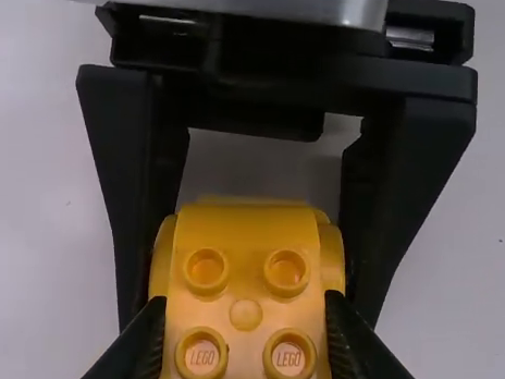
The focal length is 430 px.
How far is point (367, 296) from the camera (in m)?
0.11
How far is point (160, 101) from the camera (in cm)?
10.9
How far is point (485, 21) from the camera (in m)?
0.22
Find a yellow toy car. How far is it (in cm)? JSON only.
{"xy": [244, 333], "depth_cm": 8.1}
